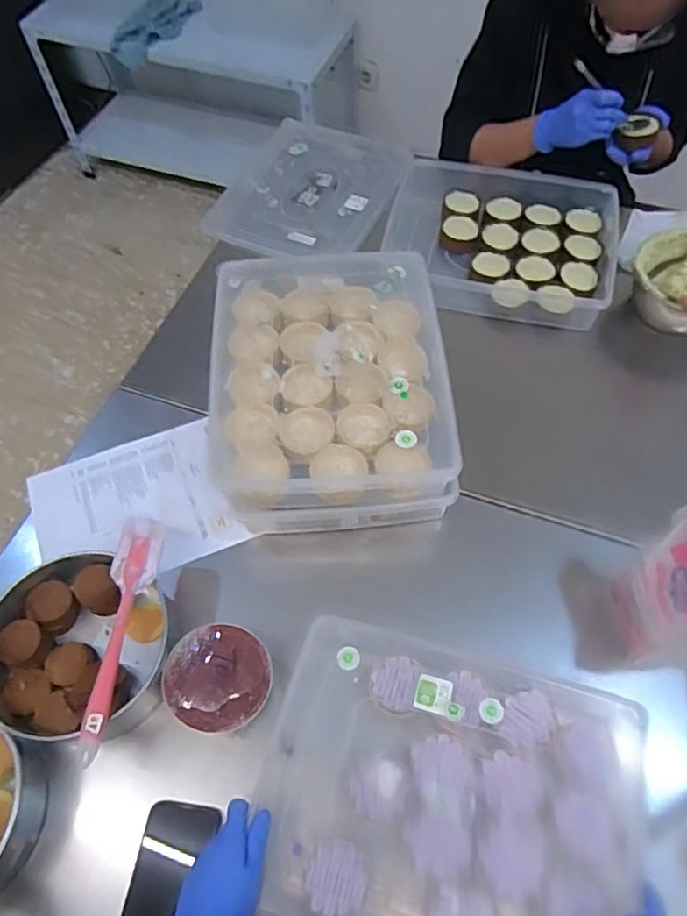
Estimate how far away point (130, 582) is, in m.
0.609
